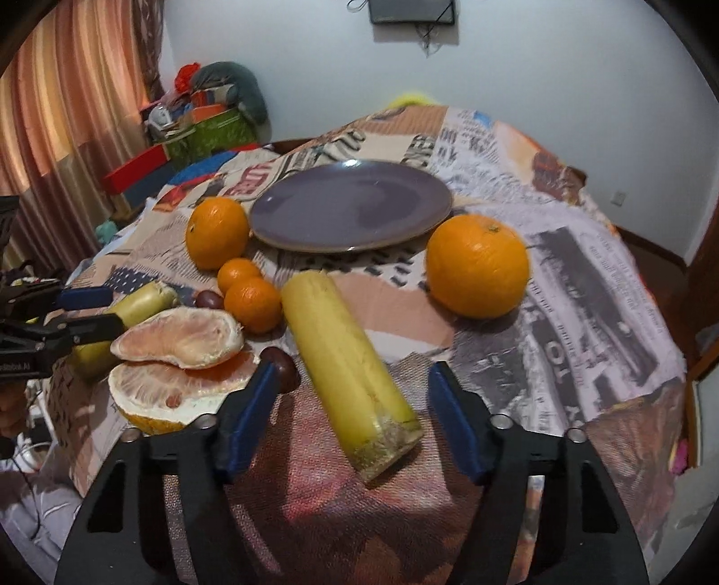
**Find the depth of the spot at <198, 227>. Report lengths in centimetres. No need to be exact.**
Roughly 19 cm

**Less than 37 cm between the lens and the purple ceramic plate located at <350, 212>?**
Yes

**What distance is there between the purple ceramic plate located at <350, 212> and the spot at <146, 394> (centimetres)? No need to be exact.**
Roughly 22 cm

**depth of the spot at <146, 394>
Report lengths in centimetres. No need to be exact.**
Roughly 11 cm

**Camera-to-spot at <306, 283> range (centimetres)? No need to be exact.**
Roughly 15 cm

